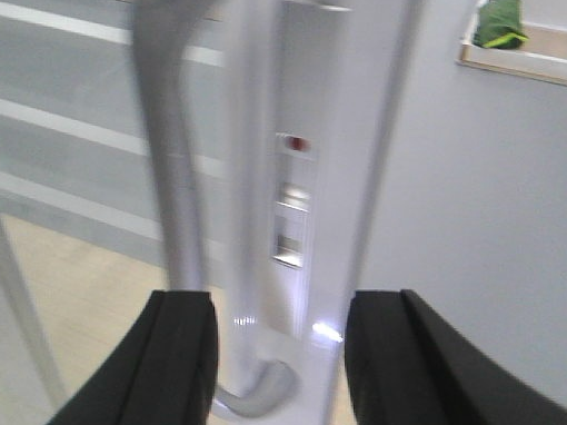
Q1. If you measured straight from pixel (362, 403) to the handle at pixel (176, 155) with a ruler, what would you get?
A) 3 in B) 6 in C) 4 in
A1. B)

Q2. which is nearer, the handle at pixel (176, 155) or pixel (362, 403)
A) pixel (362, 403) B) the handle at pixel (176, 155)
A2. A)

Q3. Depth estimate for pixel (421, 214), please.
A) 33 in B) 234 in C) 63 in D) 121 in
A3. C)

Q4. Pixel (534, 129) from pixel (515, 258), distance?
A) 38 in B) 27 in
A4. B)

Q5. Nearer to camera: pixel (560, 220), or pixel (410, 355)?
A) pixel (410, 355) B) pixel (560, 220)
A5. A)

